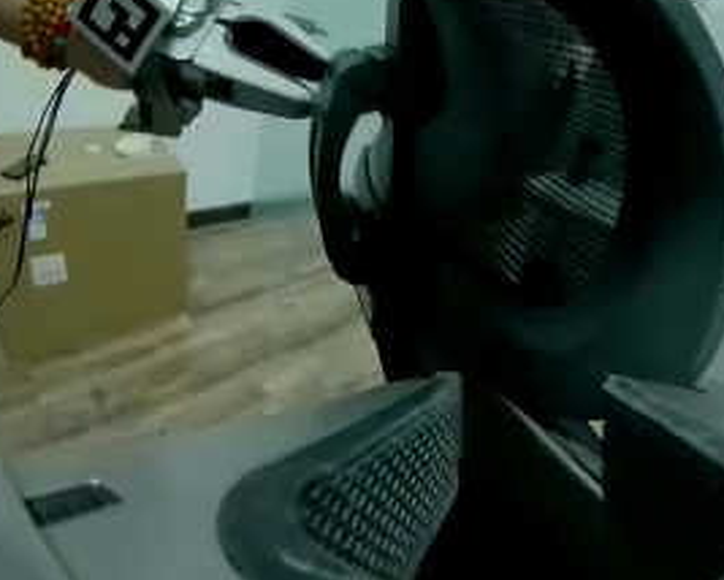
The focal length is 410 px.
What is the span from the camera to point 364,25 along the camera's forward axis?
1.833 m

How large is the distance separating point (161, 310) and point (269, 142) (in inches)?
37.49

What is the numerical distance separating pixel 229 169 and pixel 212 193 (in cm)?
14.3

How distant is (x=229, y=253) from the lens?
1.984 metres

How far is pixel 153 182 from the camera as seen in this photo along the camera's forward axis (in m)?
1.324

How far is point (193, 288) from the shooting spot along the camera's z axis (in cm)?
174.7

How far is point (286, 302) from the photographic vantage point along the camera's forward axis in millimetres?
1778

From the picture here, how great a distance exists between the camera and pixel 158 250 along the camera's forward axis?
1455 mm

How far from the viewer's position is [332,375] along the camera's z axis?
1.488 metres

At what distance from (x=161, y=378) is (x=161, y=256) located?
0.393m

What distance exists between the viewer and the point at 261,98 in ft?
0.975

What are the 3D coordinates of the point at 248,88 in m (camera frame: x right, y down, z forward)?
(-0.090, -0.139, 0.287)

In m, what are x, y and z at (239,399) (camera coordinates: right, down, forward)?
(-0.378, 0.336, 1.359)

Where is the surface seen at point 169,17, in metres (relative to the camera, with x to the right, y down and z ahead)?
(-0.143, -0.168, 0.247)

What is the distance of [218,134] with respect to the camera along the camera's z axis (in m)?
1.900
